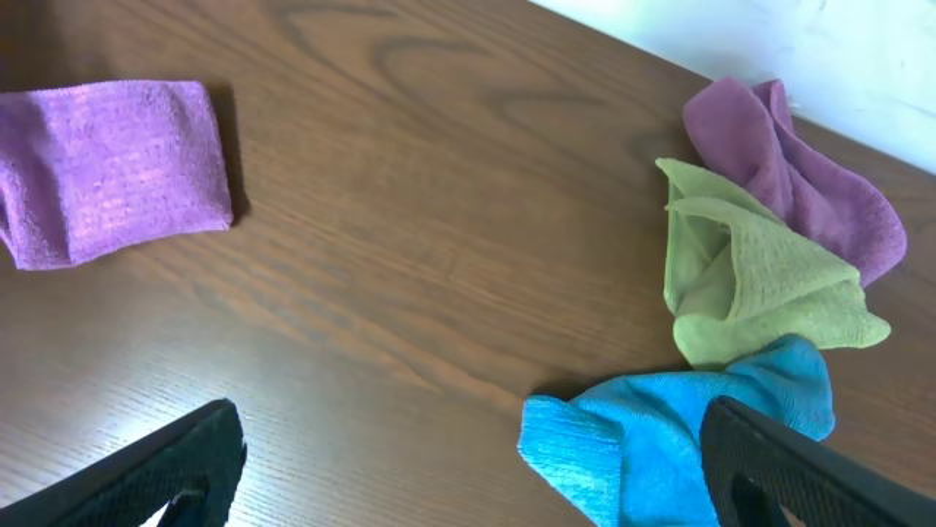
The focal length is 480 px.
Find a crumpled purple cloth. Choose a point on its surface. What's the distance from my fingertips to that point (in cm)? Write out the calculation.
Where the fingertips would meet: at (462, 435), depth ≈ 9.5 cm
Crumpled purple cloth: at (797, 183), depth ≈ 38.4 cm
Forward = object depth − fingertip depth = 38.4 − 9.5 = 28.9 cm
Right of the fingertips ≈ 27.3 cm
Down from the fingertips ≈ -9.8 cm
Straight-line distance = √(forward² + right² + down²) = √(28.9² + 27.3² + (-9.8)²) = 40.9 cm
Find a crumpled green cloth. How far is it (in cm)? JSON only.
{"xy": [746, 278], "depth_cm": 32.0}
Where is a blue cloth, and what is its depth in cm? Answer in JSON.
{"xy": [688, 438], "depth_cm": 35.7}
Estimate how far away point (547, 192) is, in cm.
40.5
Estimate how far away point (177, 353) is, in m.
0.35
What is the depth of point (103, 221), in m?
0.34
